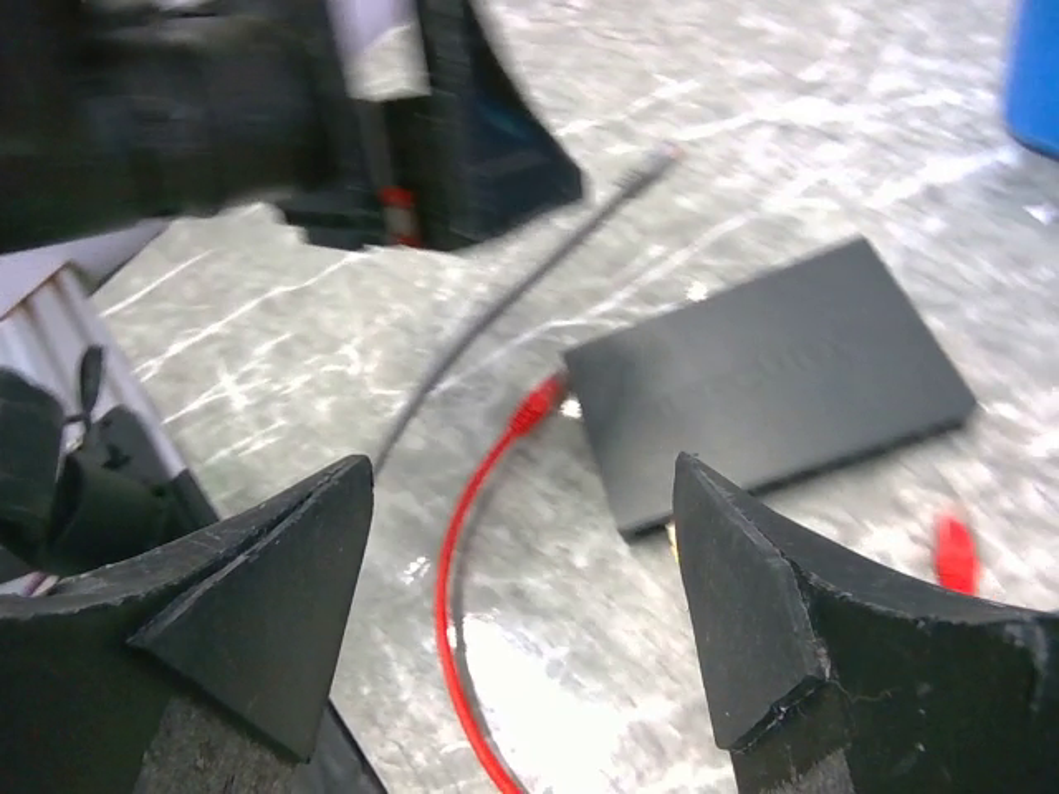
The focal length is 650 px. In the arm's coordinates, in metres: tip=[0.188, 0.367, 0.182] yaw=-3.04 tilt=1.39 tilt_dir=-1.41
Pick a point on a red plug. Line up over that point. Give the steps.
Red plug: pixel (957, 563)
Where the gripper would land: (653, 609)
Gap right in the image ≈ 0.123 m
Gap up in the image ≈ 0.009 m
Image right, in the arm's axes = (cos(yaw), sin(yaw)) = (cos(-3.04), sin(-3.04)) = (-0.995, -0.101)
Image up, in the arm's axes = (-sin(yaw), cos(yaw)) = (0.101, -0.995)
Move = gap right × image right + gap up × image up = 0.123 × (-0.995, -0.101) + 0.009 × (0.101, -0.995) = (-0.121, -0.021) m
Goal = tip + move = (0.188, 0.367) + (-0.121, -0.021) = (0.067, 0.346) m
Length of the move = √((-0.121)² + (-0.021)²) = 0.123 m
Lined up before moving (within 0.02 m)? 0.123 ≥ 0.02, so no
